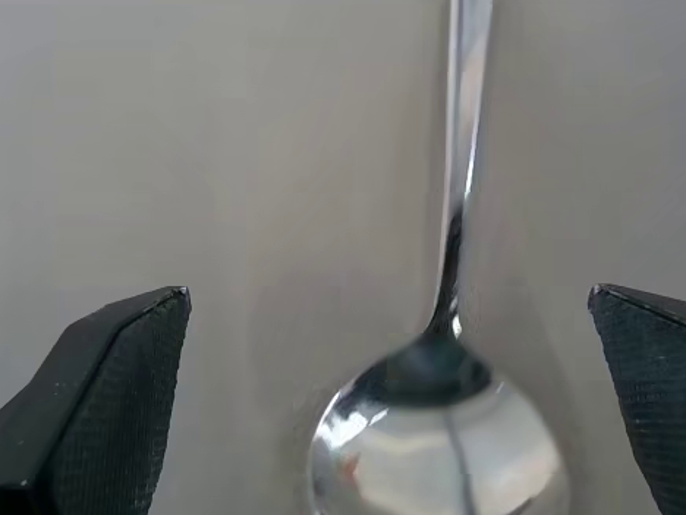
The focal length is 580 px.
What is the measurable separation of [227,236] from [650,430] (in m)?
0.09

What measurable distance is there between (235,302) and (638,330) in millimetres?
72

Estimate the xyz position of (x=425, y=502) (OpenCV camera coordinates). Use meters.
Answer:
(0.014, 0.040, 0.094)

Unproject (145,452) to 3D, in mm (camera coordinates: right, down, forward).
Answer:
(-26, 26, 77)

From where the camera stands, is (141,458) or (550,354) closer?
(141,458)

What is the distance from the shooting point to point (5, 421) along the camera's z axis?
61 millimetres

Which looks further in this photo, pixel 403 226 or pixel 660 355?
pixel 403 226

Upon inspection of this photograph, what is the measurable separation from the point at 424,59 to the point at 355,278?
5.9 centimetres

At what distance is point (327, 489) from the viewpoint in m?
0.10

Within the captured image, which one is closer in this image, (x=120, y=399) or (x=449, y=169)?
(x=120, y=399)

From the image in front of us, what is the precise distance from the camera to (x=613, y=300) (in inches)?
3.68

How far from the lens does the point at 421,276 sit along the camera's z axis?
11.6 cm

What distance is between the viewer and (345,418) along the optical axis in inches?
4.10

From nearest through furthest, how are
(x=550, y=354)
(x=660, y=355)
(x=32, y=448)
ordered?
(x=32, y=448)
(x=660, y=355)
(x=550, y=354)

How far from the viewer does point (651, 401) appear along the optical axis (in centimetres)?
8.2

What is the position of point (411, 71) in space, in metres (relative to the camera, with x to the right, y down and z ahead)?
(0.016, -0.044, 0.139)

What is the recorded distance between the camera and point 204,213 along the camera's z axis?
0.418ft

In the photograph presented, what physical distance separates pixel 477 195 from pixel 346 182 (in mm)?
28

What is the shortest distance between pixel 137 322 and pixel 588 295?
0.07m

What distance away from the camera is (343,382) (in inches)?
4.22

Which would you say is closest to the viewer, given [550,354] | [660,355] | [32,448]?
[32,448]

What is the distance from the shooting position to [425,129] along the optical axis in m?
0.13
